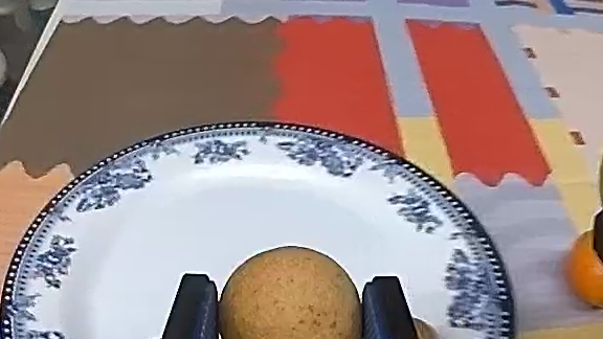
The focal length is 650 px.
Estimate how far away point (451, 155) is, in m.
0.356
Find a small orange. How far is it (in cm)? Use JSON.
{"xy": [589, 291], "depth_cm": 26.3}
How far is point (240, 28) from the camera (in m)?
0.459
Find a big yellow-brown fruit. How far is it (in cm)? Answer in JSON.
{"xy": [287, 306], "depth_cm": 10.8}
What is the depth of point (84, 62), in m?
0.418
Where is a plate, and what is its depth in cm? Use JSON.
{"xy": [205, 197], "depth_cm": 31.7}
